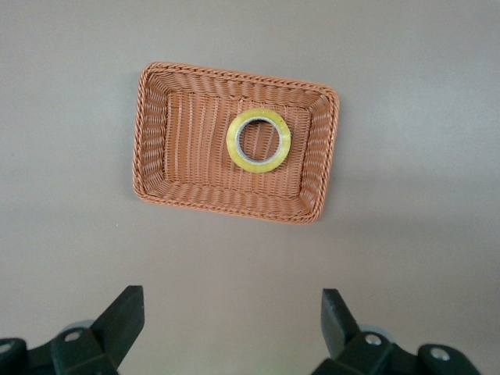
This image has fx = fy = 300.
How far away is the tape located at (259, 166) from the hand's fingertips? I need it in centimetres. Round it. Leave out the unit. 41
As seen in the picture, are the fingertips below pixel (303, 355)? no
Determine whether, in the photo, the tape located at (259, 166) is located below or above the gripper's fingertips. above
